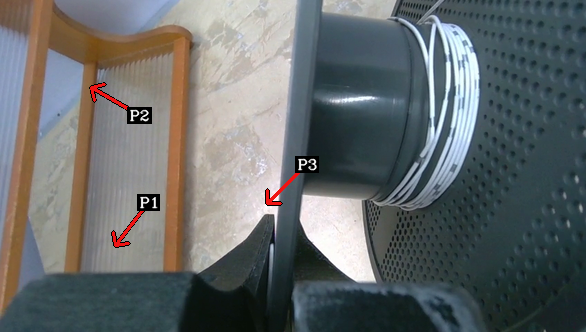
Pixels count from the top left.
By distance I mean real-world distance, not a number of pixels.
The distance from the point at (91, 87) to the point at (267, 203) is 330mm.
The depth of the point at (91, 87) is 436mm.
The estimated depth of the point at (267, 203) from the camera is 337mm.
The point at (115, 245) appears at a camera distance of 401mm.
